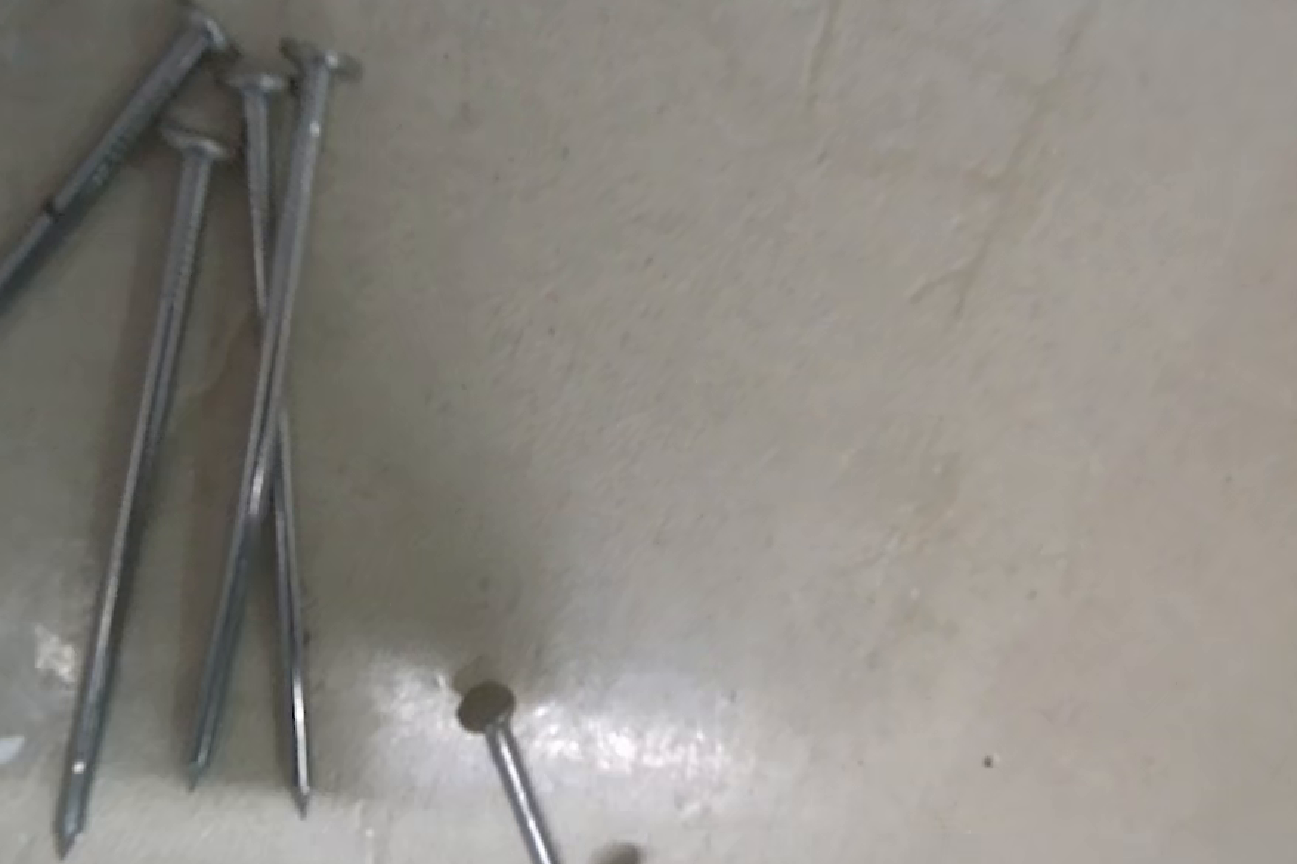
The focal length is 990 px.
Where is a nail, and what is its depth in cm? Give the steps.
Position in the image: (198, 151)
Opposite edges: (101, 748), (196, 134)
Apparent size = sqrt((196 - 101)**2 + (748 - 134)**2) = 621 px
Actual size ~ 6.1 cm
Distance from the camera = focal length * actual size / apparent size = 990 * 6.1 / 621 = 9.7 cm
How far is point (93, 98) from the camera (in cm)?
8.8
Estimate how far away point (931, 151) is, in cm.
10.9
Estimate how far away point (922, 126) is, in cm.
10.8
